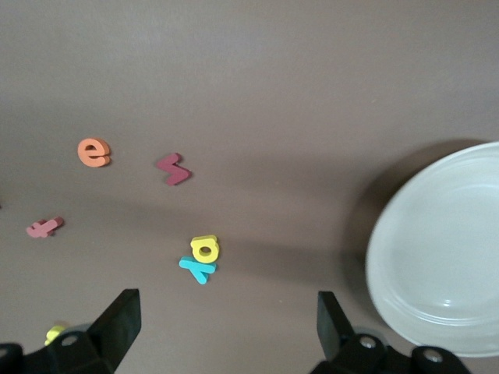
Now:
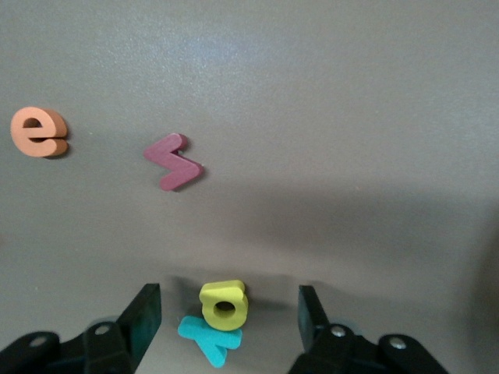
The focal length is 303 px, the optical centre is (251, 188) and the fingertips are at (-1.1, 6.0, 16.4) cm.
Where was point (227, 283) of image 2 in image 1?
[206, 236]
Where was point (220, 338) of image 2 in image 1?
[203, 267]
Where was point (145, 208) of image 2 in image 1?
[157, 195]
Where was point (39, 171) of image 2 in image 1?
[94, 174]
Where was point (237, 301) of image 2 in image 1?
[212, 246]
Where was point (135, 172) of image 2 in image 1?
[150, 174]
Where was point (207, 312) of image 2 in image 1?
[195, 252]
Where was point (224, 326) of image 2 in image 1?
[205, 260]
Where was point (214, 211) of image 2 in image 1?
[197, 196]
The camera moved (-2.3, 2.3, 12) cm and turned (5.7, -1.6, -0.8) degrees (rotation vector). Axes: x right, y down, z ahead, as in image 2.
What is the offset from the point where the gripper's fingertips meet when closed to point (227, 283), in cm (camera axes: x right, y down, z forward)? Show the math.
Match in image 1: (206, 236)
Lens distortion: small
Corrected for the turn = (206, 236) rotated by (-5.7, 1.6, 0.8) degrees = (213, 267)
Parallax in y = 267 - 283 = -16 px
Pixels from centre = 267 - 188 = 79 px
Depth = (focal length × move down - pixels from centre × move ahead) / parallax = (303 × 2.3 - 79 × 12) / (-16) = (696.9 - 948) / (-16) = -251.1 / (-16) = 15.7 cm
Right of the camera = (x - centre x) × depth / focal length = (227 - 251) × 15.7 / 303 = -1.2 cm
Down from the camera = (y - centre y) × depth / focal length = (283 - 188) × 15.7 / 303 = 4.9 cm
Offset = (right, down, depth) - fingertips = (-1.2, 4.9, 15.7) - (-1.1, 6.0, 16.4) = (-0.1, -1.1, -0.7) cm
Would the fingertips close on that exact spot? maybe
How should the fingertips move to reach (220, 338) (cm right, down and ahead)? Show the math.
Match in image 1: (203, 267)
Lens distortion: small
Corrected for the turn = (203, 267) rotated by (-5.7, 1.6, 0.8) degrees = (209, 299)
Parallax in y = 299 - 338 = -39 px
Pixels from centre = 299 - 188 = 111 px
Depth = (focal length × move down - pixels from centre × move ahead) / parallax = (303 × 2.3 - 111 × 12) / (-39) = (696.9 - 1332) / (-39) = -635.1 / (-39) = 16.3 cm
Right of the camera = (x - centre x) × depth / focal length = (220 - 251) × 16.3 / 303 = -1.7 cm
Down from the camera = (y - centre y) × depth / focal length = (338 - 188) × 16.3 / 303 = 8.1 cm
Offset = (right, down, depth) - fingertips = (-1.7, 8.1, 16.3) - (-1.1, 6.0, 16.4) = (-0.6, 2.1, -0.1) cm
Would the fingertips close on that exact spot? no
